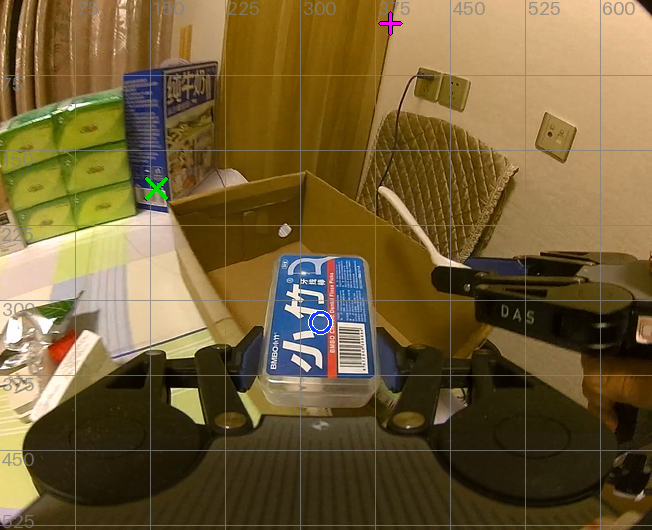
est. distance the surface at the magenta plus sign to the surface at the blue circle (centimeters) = 97
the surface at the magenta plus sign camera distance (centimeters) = 71
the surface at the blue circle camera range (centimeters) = 14
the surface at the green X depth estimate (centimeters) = 52
